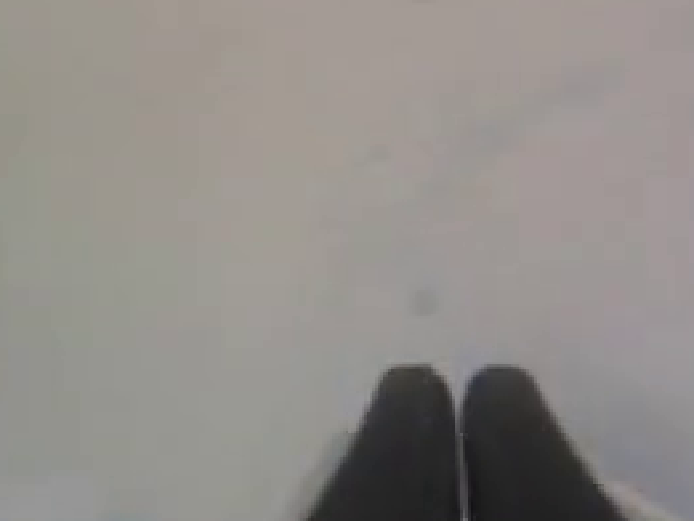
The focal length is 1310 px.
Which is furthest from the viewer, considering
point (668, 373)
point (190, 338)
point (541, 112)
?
point (190, 338)

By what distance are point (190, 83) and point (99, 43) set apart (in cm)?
5.0

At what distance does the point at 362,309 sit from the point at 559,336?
6.3 centimetres

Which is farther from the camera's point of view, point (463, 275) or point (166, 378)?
point (166, 378)

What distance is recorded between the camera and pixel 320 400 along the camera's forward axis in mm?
380

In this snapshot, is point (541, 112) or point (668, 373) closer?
point (668, 373)

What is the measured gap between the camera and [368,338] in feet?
1.231

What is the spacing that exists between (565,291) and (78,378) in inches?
6.80

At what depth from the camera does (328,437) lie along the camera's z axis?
0.376 meters

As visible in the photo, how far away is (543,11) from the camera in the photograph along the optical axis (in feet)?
1.200

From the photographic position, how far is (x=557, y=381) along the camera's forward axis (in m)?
0.339

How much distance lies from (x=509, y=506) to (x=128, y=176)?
0.365 meters

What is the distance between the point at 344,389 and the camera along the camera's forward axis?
0.376 meters

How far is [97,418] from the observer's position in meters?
0.427

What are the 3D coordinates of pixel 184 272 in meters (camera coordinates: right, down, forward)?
(-0.051, 0.003, 0.421)

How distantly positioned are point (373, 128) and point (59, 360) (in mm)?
134

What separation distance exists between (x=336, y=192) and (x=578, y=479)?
302mm

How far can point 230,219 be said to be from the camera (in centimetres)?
41.6

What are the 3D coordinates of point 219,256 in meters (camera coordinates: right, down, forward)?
(-0.040, -0.002, 0.415)

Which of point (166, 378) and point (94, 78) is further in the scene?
point (94, 78)

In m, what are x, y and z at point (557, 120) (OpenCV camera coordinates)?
(0.058, -0.038, 0.356)

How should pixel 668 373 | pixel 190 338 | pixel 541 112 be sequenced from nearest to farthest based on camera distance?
pixel 668 373 < pixel 541 112 < pixel 190 338

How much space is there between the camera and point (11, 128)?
0.485 metres
